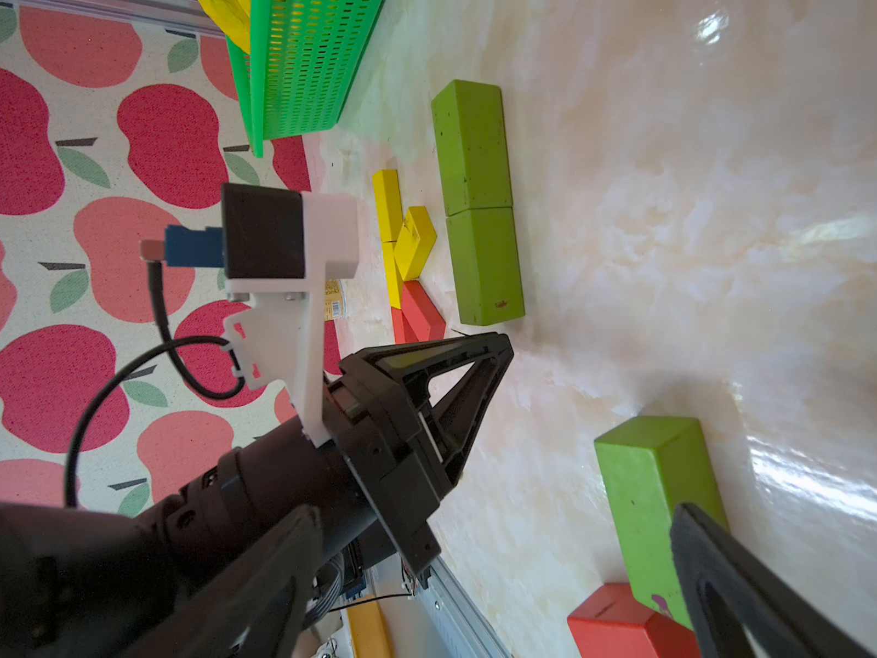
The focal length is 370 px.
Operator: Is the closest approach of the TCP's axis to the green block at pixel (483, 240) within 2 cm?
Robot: No.
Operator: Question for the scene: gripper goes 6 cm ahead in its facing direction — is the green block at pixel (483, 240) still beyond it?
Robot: Yes.
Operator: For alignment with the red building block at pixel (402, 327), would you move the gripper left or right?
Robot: Left.
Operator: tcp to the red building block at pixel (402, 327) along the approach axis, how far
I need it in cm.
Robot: 25.4 cm.
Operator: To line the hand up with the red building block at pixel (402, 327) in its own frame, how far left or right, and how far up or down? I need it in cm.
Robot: 8.7 cm to the left, 7.9 cm down.
